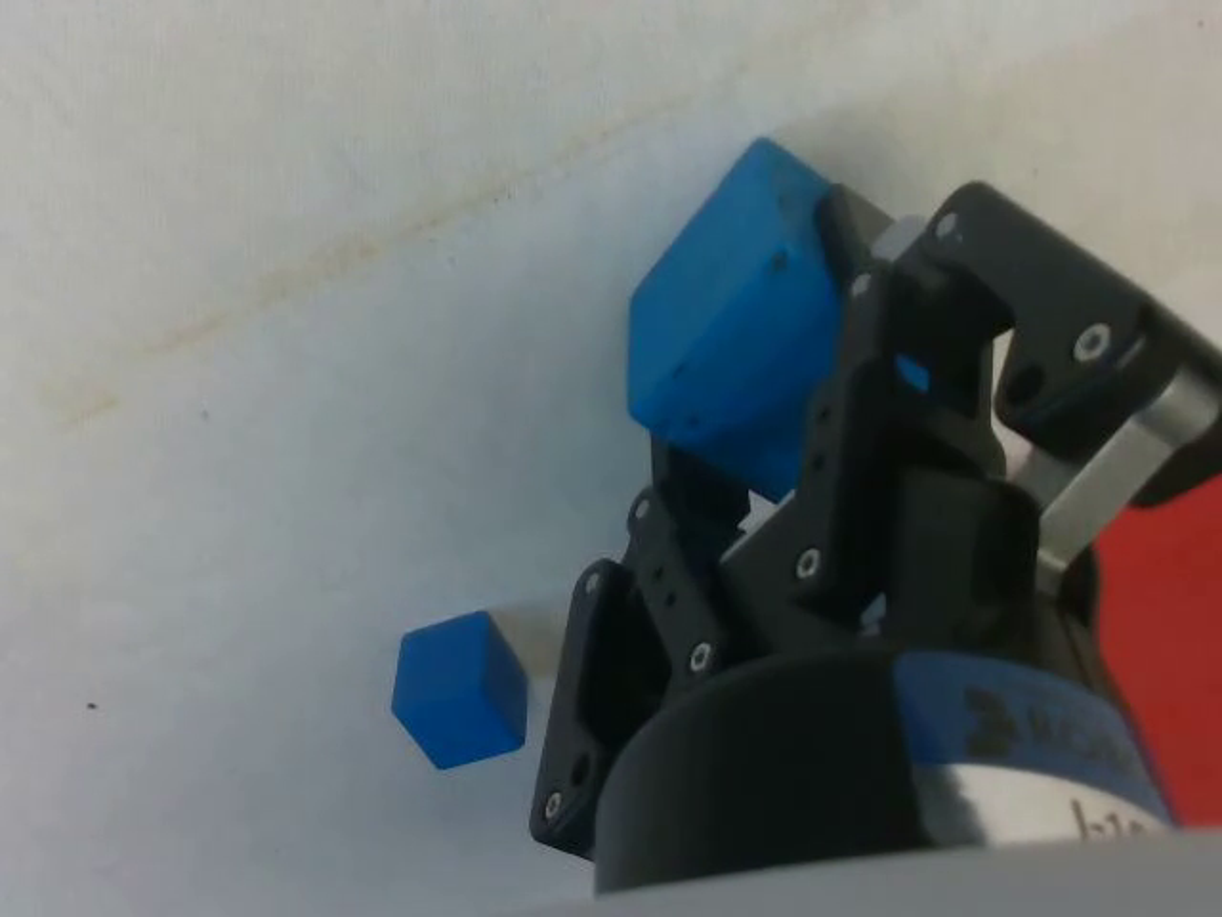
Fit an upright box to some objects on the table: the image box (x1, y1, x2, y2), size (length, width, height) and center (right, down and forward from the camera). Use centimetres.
- small blue cube: [391, 611, 527, 770]; [3.0, 2.9, 2.9]; [-4.3, 6.6, 33.7] cm

